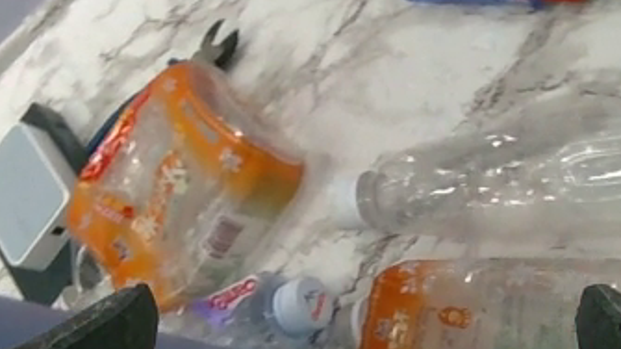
Q: If something is placed just left of the cap at pixel (301, 303) in the picture, is it on the side of the cap at pixel (301, 303) that faces the small white-capped bottle at pixel (473, 331)?
A: no
Q: Measured horizontally, which is nearer the left border of the photo: the cap at pixel (301, 303) or the small white-capped bottle at pixel (473, 331)?
A: the cap
